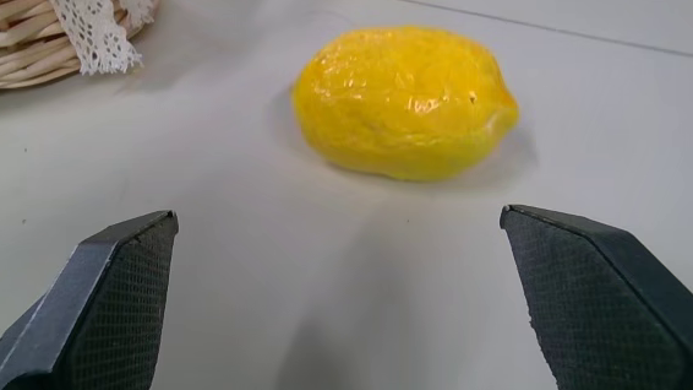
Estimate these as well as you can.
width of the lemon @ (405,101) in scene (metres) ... 0.077
